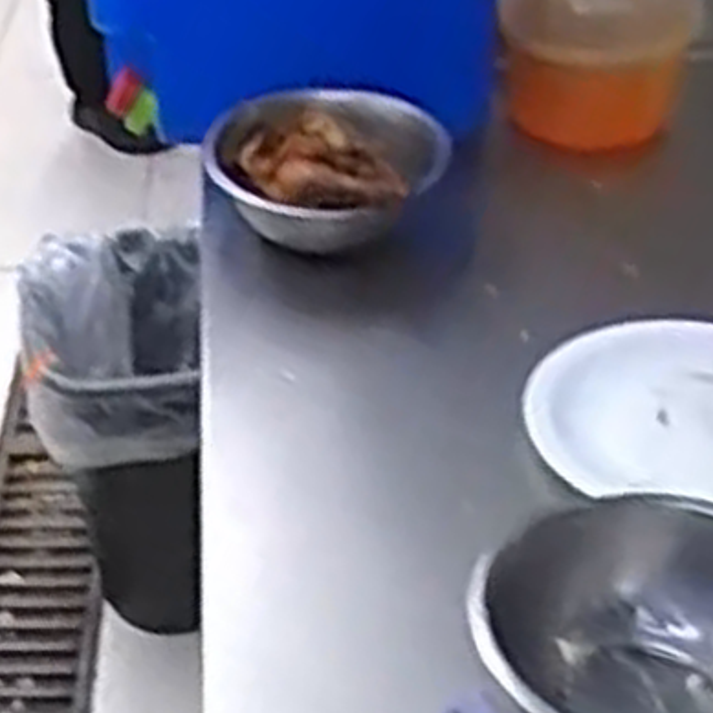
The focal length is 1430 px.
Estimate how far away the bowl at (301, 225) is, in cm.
101.3
